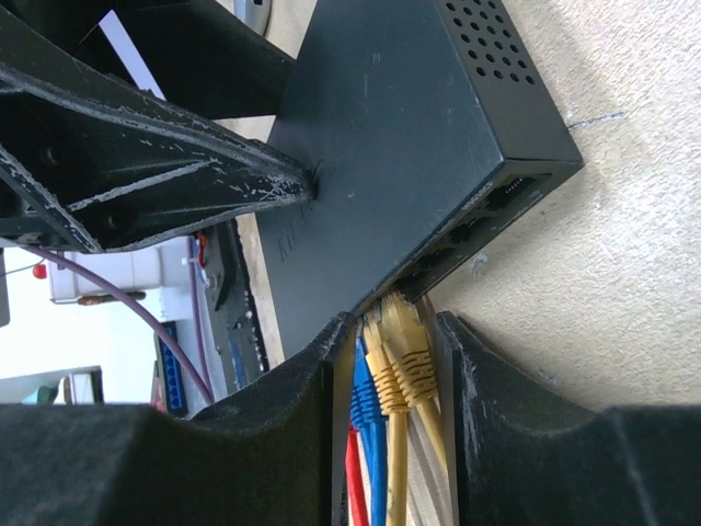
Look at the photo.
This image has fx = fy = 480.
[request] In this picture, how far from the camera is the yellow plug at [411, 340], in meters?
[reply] 0.147 m
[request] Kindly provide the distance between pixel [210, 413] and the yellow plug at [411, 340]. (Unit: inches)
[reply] 3.3 in
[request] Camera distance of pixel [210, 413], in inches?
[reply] 2.9 in
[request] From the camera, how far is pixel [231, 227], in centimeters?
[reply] 40.2 cm
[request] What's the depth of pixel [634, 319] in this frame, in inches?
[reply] 3.6 in
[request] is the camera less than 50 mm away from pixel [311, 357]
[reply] no
